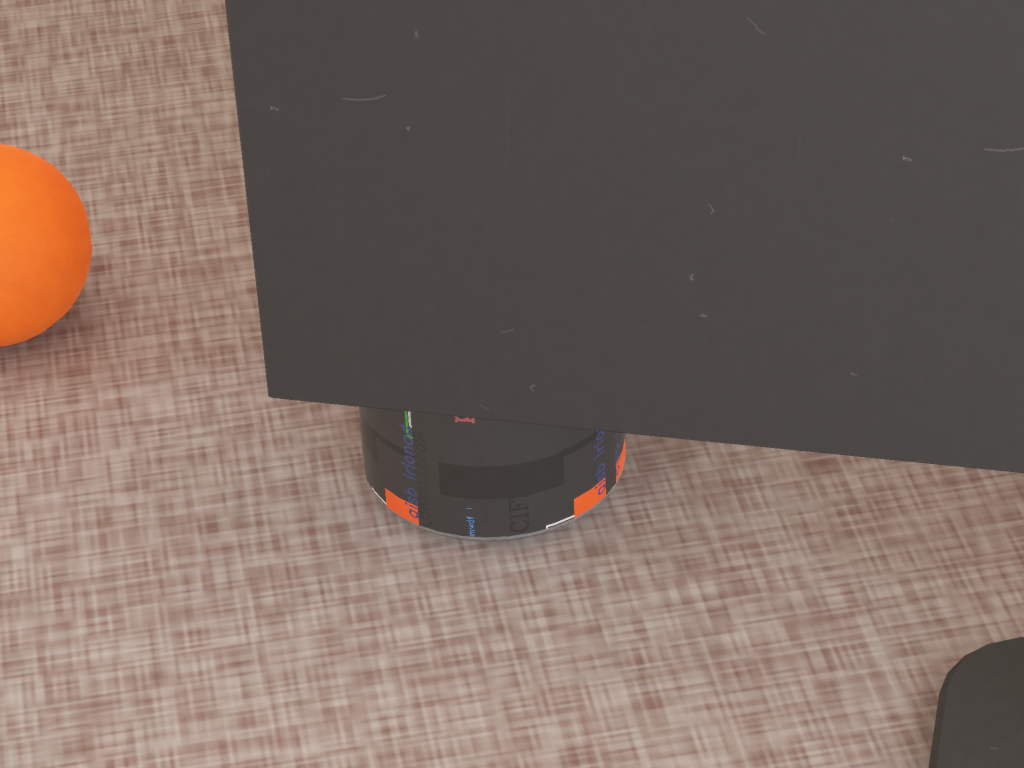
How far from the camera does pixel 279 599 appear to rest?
0.78 m

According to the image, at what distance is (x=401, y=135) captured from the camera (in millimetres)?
588

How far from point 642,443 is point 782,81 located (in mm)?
280

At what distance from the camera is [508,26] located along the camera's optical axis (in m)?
0.57

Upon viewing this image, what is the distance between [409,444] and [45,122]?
26.6cm

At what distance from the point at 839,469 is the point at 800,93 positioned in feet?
0.89

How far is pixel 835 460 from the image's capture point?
2.691ft

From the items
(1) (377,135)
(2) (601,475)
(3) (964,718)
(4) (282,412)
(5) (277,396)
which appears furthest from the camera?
(4) (282,412)

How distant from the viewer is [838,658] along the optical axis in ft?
2.47

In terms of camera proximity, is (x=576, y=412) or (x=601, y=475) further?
(x=601, y=475)

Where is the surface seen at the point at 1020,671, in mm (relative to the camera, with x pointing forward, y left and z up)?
(732, -128, -72)

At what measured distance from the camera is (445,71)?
1.891ft

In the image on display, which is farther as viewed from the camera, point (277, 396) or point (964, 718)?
point (964, 718)

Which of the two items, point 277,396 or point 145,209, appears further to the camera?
point 145,209

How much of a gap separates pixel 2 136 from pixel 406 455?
265mm

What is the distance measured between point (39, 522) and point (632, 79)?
30.5cm

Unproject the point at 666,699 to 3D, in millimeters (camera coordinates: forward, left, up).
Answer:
(743, -40, -81)

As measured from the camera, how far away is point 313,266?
0.61m

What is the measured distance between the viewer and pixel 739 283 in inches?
23.28

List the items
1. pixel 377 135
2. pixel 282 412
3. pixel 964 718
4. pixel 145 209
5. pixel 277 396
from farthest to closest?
pixel 145 209, pixel 282 412, pixel 964 718, pixel 277 396, pixel 377 135

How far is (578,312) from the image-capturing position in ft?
1.98

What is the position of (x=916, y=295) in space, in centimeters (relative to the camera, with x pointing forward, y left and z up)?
(58.4, -8.1, 1.8)

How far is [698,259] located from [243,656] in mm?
226
